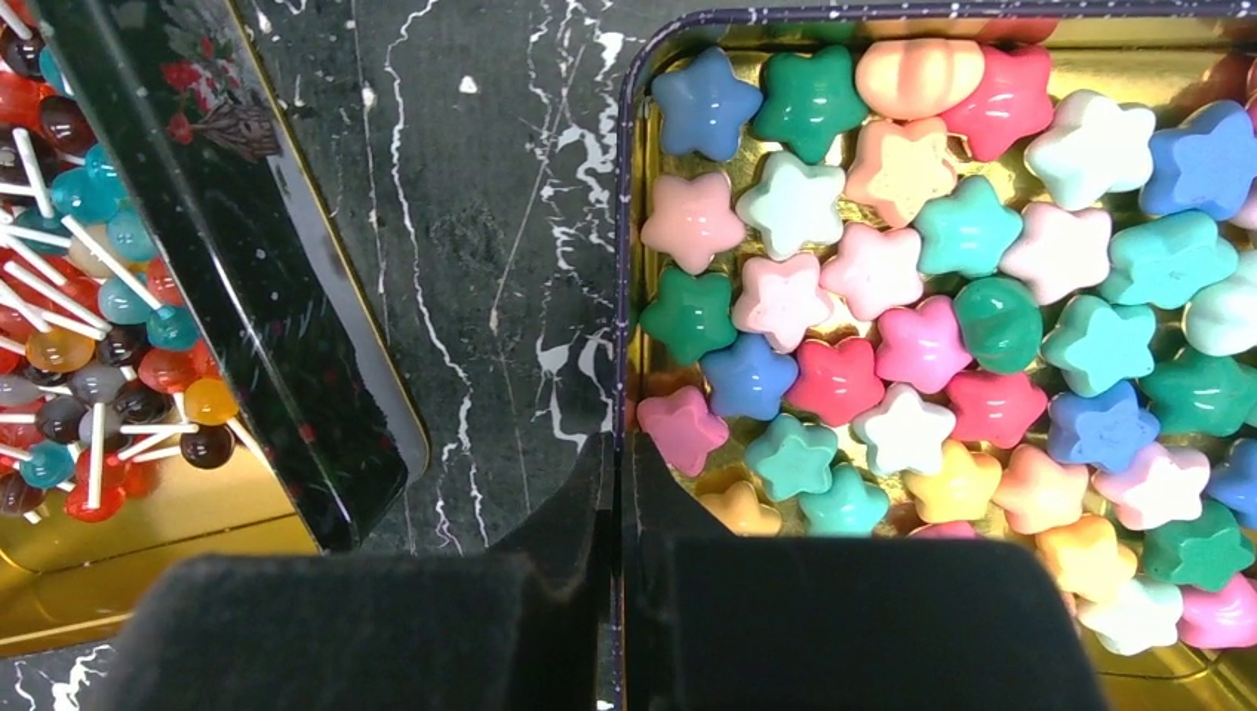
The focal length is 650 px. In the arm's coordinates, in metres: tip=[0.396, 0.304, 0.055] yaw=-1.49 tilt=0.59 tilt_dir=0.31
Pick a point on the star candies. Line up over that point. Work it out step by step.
Star candies: at (890, 296)
Where the gripper would land: (631, 416)
Error right in the picture ≈ 0.061 m
Error up in the picture ≈ 0.032 m
Picture right, in the arm's axes = (cos(yaw), sin(yaw)) = (cos(-1.49), sin(-1.49)) = (0.081, -0.997)
Picture up, in the arm's axes = (-sin(yaw), cos(yaw)) = (0.997, 0.081)
Move = error right × picture right + error up × picture up = 0.061 × (0.081, -0.997) + 0.032 × (0.997, 0.081) = (0.037, -0.058) m
Goal = tip + move = (0.396, 0.304) + (0.037, -0.058) = (0.433, 0.246) m
Length of the move = √(0.037² + (-0.058)²) = 0.069 m
Lined up already (within 0.02 m)? 0.069 ≥ 0.02, so no
